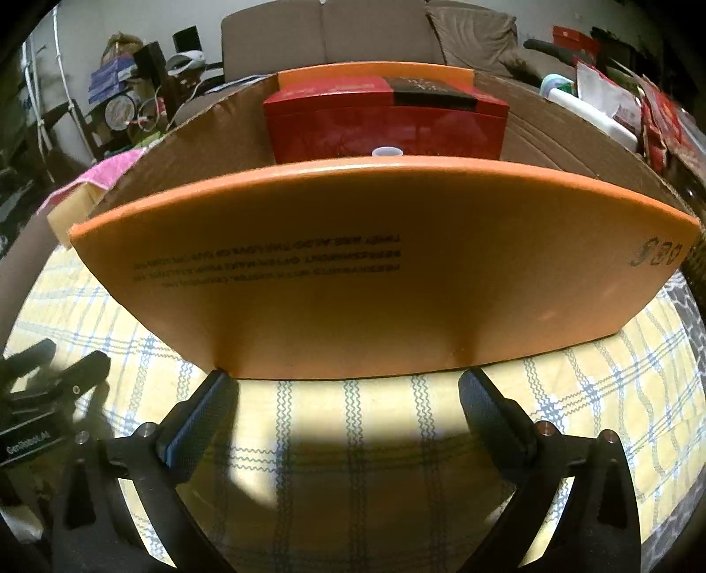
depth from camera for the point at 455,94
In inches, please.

6.0 inches

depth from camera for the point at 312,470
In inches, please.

3.4 inches

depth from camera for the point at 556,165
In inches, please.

6.0 inches

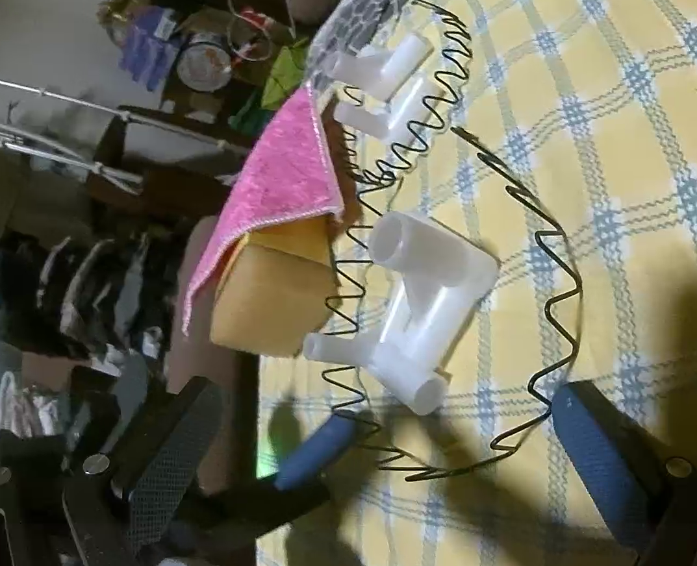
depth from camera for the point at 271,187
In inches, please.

9.9 inches

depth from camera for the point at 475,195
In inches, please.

6.2 inches

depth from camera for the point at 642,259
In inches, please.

3.5 inches

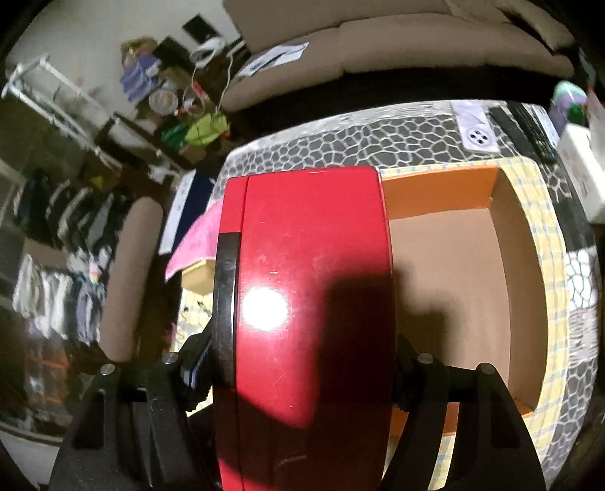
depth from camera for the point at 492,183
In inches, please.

8.9 inches

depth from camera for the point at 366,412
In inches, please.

2.9 inches

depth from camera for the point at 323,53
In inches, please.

27.7 inches

